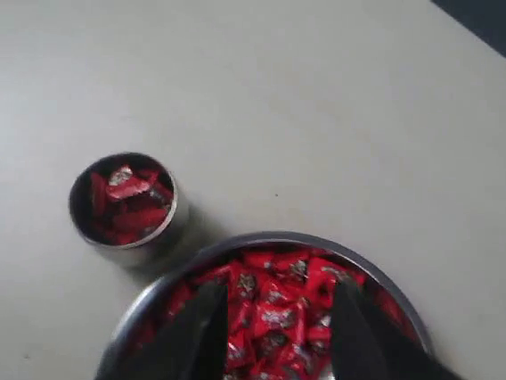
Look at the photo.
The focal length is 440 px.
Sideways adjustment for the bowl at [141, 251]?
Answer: Left by 9.0 cm
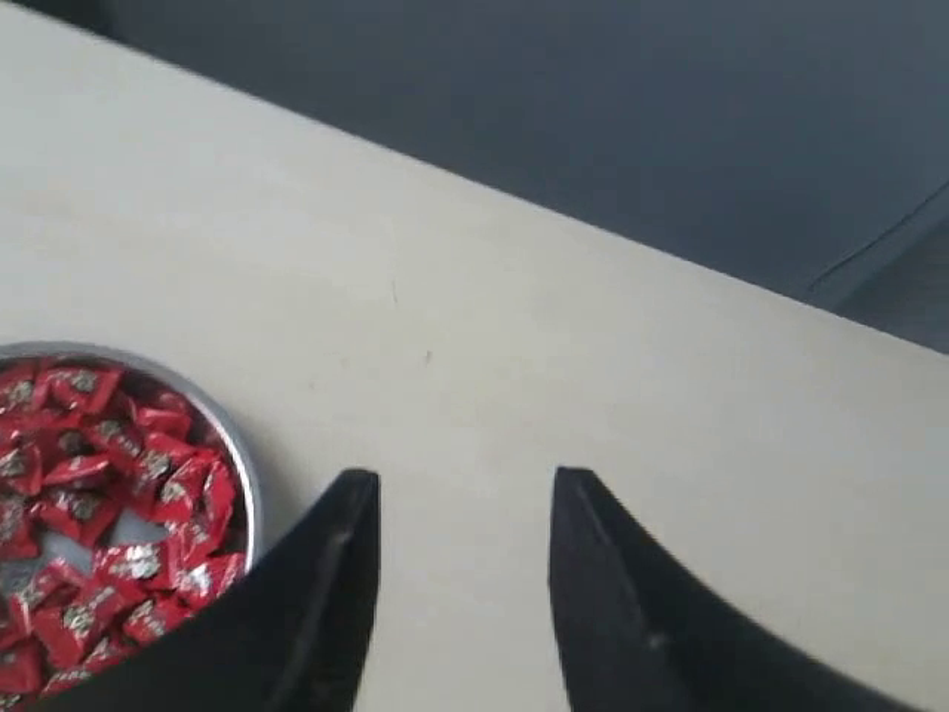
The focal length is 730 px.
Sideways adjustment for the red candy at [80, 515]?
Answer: Left by 20.4 cm
